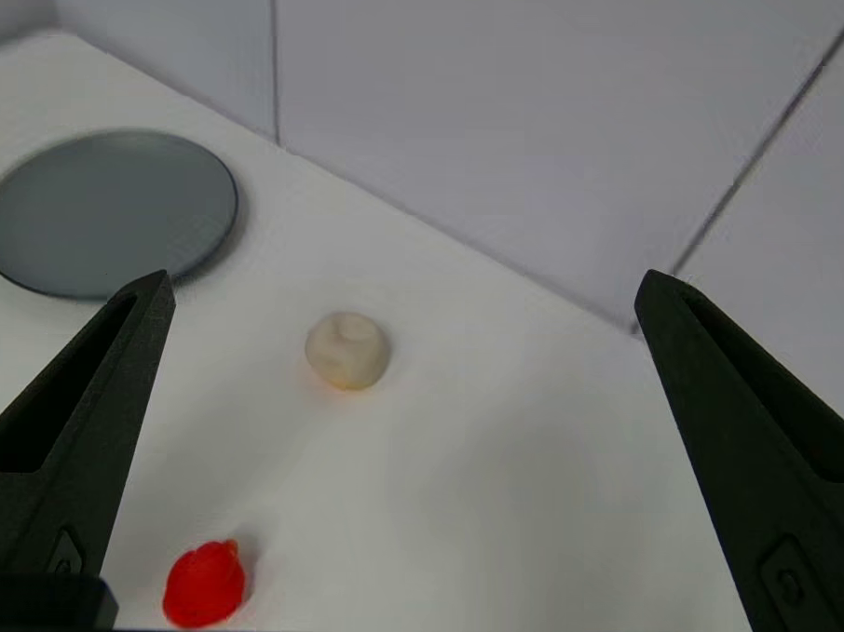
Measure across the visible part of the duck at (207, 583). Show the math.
Real size ≈ 4.8 cm
Opposite edges: (163, 598), (246, 572)
Size in pixels = √((246 - 163)² + (598 - 572)²) = 87 px
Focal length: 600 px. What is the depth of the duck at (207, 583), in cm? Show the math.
Distance = focal length · real size / size in pixels = 600 · 4.8 / 87 = 33.1 cm
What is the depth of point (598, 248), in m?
0.509
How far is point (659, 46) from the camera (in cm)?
38.7
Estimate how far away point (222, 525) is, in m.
0.395
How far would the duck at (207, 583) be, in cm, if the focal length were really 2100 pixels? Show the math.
Distance = focal length · real size / size in pixels = 2100 · 4.8 / 87 = 115.9 cm
